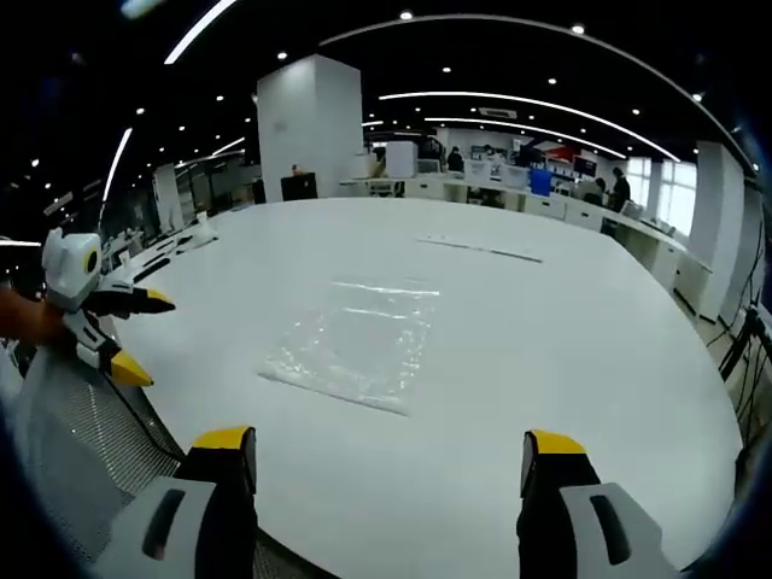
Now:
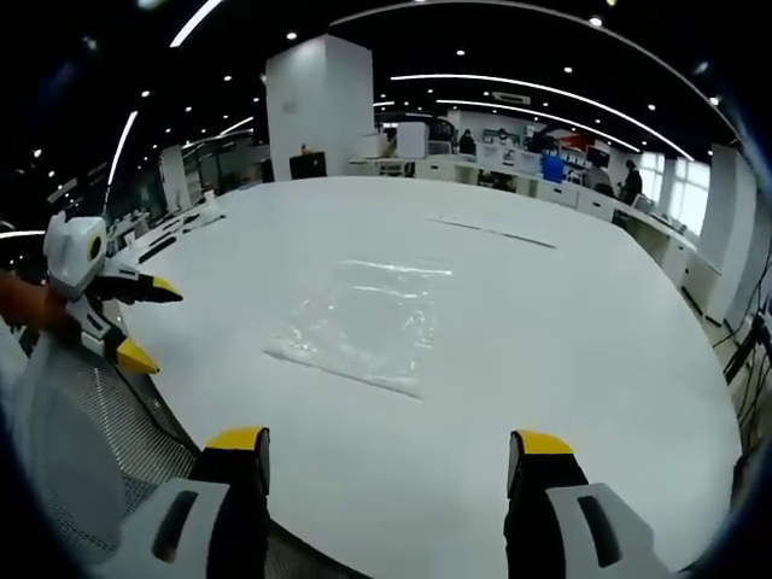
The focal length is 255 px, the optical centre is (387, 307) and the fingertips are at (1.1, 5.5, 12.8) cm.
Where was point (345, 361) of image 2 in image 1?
[337, 382]
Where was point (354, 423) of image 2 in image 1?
[345, 442]
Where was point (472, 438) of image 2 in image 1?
[463, 453]
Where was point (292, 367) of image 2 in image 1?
[285, 388]
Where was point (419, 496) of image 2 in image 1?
[412, 510]
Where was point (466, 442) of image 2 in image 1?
[457, 457]
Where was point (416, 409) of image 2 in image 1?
[407, 426]
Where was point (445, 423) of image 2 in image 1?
[436, 440]
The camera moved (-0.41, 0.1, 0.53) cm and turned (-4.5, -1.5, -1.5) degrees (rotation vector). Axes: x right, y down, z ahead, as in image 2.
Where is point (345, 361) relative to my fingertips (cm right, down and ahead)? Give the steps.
Same point in image 1: (337, 382)
Lens distortion: small
With the camera's turn undone = (337, 382) rotated by (4.5, 1.5, 1.5) degrees = (343, 359)
Shift in x = 343 - 345 = -2 px, too small to triangulate
Depth by eye ≈ 23.3 cm
Right of the camera ≈ -3.9 cm
Down from the camera ≈ 5.1 cm
Offset = (right, down, depth) - fingertips = (-3.9, 5.1, 23.3) - (1.1, 5.5, 12.8) = (-5.0, -0.4, 10.5) cm
If I closed now, would that point be between the fingertips? no
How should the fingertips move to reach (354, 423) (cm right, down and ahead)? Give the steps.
Same point in image 1: (345, 442)
Lens distortion: too large to triangulate
Depth by eye ≈ 18.1 cm
Right of the camera ≈ -2.6 cm
Down from the camera ≈ 9.0 cm
Offset = (right, down, depth) - fingertips = (-2.6, 9.0, 18.1) - (1.1, 5.5, 12.8) = (-3.7, 3.5, 5.3) cm
If I closed now, would that point be between the fingertips? no
